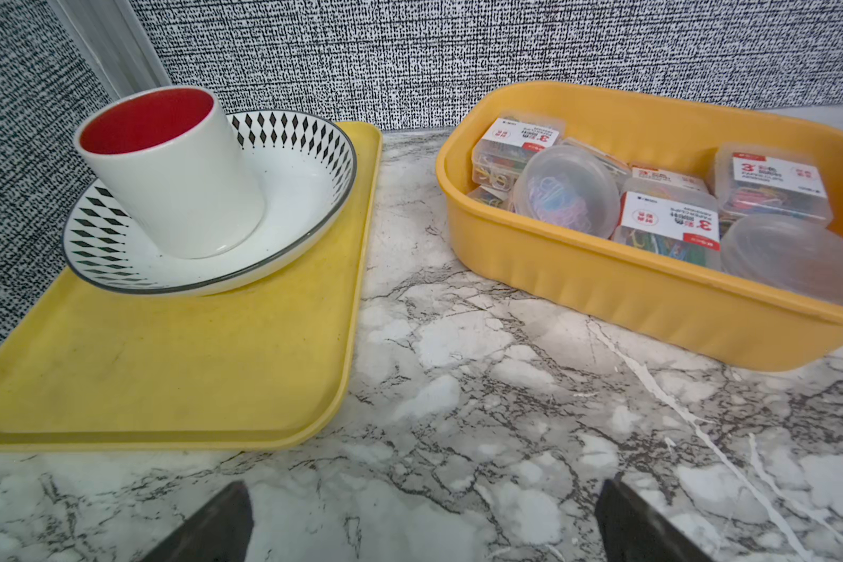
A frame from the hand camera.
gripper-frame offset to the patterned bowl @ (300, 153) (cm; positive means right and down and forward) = (-10.5, -5.1, 27.1)
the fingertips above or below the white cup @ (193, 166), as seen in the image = below
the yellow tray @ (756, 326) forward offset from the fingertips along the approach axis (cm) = 7.9
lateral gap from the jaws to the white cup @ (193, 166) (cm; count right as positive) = -13.4
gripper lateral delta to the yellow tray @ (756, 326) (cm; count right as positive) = 15.7
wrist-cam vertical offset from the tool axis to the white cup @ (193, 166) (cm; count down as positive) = -5.7
